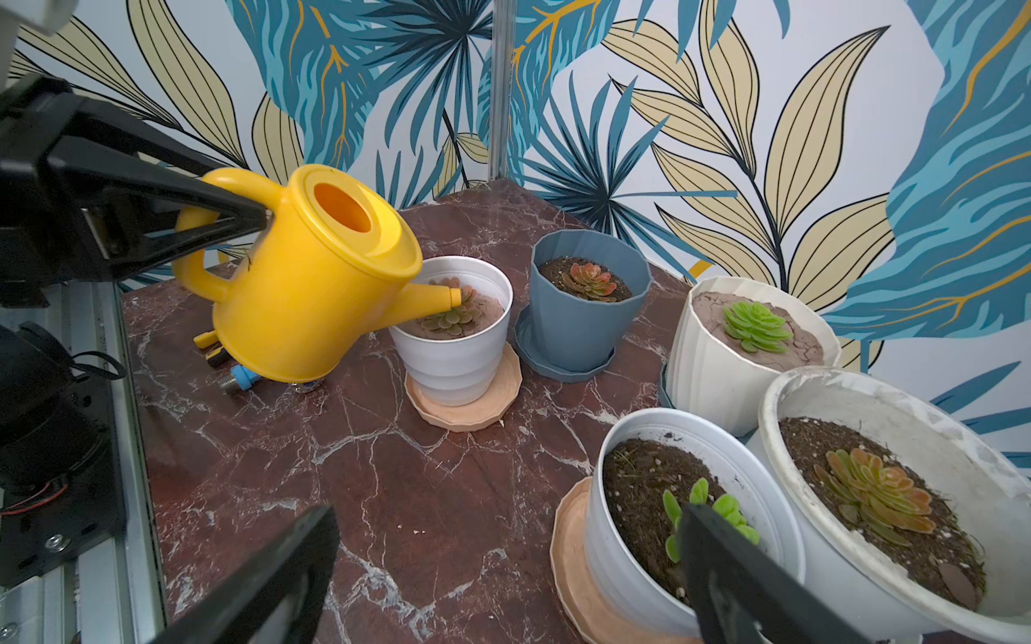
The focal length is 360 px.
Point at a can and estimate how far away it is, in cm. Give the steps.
Pixel: (312, 278)
Edge pixels: (212, 319), (386, 201)
Size in pixels = √((386 − 212)² + (319 − 201)²) = 210 px
Real size ≈ 13.9 cm
Depth = focal length × real size ÷ size in pixels = 360 × 13.9 ÷ 210 = 23.8 cm
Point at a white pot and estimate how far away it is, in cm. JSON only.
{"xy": [457, 356], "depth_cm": 32.7}
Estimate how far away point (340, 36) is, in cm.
56.4
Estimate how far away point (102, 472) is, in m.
0.325
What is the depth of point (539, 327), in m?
0.424
